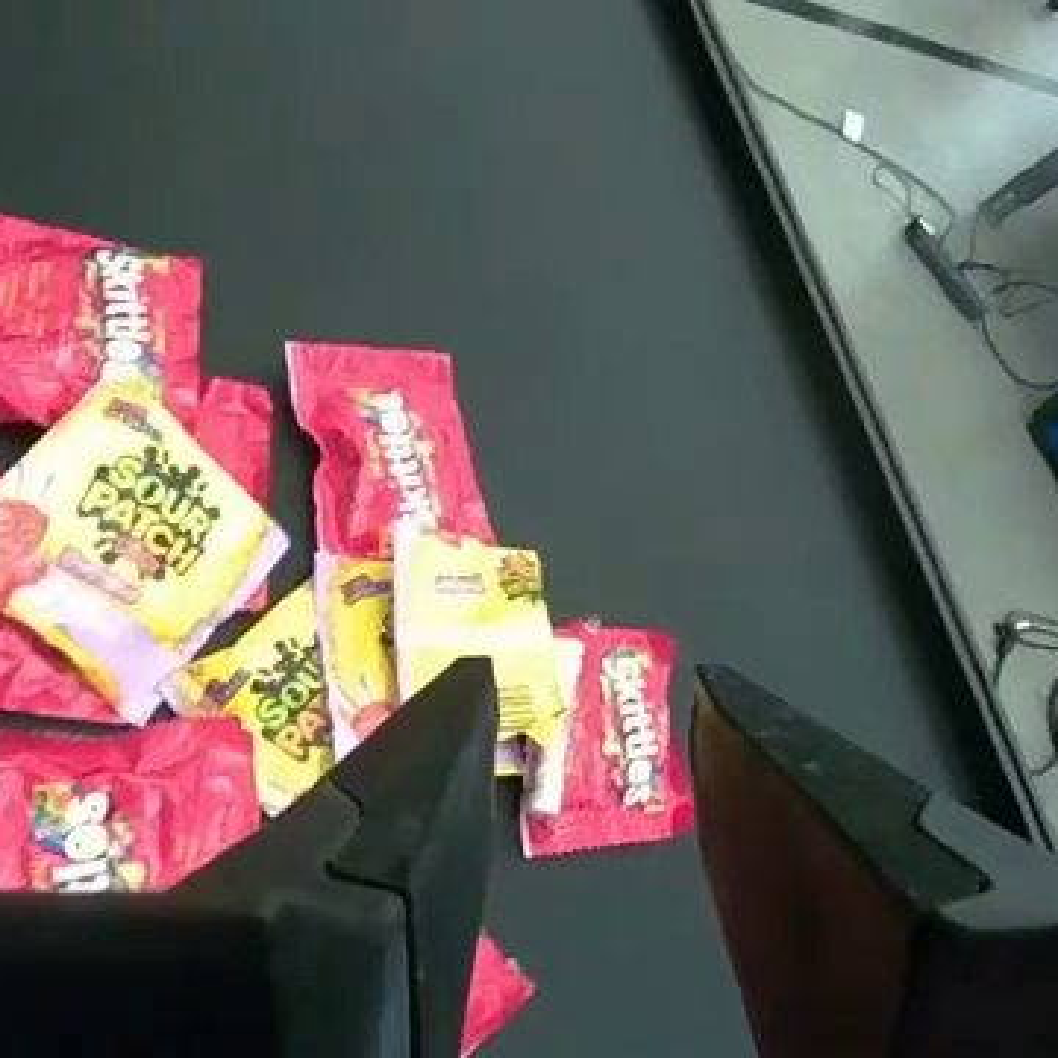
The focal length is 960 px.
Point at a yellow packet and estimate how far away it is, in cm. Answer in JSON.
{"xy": [116, 545], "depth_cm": 27.9}
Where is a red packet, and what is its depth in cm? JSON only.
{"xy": [124, 806], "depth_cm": 27.0}
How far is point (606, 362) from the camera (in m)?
0.442
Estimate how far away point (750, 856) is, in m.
0.084
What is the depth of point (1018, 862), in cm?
6.2
